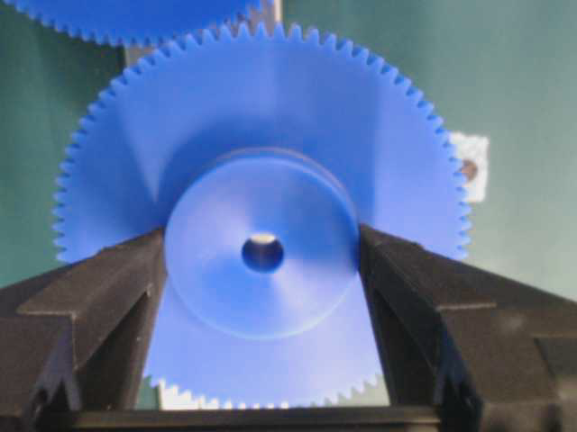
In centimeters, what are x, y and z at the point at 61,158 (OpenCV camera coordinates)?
(-9.9, -2.5, 26.3)

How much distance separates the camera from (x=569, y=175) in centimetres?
26.0

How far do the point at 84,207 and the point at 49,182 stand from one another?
11.4 centimetres

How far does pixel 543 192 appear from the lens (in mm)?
263

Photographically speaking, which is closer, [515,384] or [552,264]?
[515,384]

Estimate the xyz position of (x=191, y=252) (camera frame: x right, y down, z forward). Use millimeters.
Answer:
(-23, 11, 154)

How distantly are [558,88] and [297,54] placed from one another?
0.150 meters

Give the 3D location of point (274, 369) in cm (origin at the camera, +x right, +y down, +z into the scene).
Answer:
(-0.1, 5.0, 18.0)

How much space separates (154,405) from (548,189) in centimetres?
22.5

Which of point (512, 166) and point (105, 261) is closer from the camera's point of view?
point (105, 261)

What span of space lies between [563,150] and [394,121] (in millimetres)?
136

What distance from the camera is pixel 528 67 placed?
9.66 inches

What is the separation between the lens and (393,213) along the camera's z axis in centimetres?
16.8

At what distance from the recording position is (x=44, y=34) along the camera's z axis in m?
0.247

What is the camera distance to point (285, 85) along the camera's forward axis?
156mm

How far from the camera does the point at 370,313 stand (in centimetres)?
14.6

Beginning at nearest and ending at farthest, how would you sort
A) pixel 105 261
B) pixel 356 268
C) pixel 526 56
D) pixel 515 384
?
pixel 515 384, pixel 105 261, pixel 356 268, pixel 526 56

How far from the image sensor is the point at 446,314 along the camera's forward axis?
0.314 ft

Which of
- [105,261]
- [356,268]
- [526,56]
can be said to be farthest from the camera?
[526,56]

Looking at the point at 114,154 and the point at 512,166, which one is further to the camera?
the point at 512,166

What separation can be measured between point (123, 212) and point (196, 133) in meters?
0.032

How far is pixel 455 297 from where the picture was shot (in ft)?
0.334

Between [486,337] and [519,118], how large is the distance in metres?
0.189
